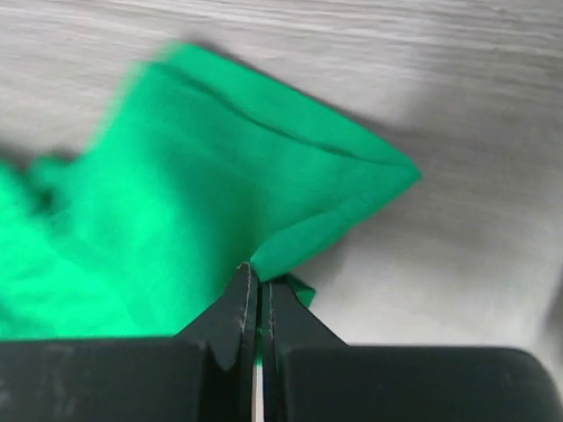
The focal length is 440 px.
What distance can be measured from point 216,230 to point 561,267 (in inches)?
4.85

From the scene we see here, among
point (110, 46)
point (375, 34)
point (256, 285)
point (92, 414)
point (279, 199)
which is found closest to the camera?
point (92, 414)

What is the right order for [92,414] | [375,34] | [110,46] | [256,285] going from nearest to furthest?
[92,414] < [256,285] < [375,34] < [110,46]

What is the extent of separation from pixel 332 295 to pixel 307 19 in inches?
4.28

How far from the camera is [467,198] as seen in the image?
152mm

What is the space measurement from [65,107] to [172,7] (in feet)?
0.27

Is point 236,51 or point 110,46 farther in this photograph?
point 110,46

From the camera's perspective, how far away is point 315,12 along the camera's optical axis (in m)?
0.15

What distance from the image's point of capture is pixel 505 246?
0.496 ft

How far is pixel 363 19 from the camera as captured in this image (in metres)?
0.15

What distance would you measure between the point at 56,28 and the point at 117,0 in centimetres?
4.1

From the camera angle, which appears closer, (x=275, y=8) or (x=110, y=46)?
(x=275, y=8)

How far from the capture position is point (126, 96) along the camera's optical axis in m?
0.18

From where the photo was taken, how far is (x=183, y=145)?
174 mm

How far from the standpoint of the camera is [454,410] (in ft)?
0.10

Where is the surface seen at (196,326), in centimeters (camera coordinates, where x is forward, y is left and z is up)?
(8.8, 1.7, -2.4)

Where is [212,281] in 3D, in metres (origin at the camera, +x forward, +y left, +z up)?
(0.176, 0.028, -0.029)

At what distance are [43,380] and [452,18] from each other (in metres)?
0.15

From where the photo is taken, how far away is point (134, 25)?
0.614 ft

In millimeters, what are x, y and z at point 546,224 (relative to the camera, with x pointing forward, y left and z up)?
(144, -87, -5)

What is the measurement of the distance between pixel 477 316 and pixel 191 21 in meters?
0.16

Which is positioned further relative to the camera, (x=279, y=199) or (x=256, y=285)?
(x=279, y=199)

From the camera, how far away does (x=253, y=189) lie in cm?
17.3
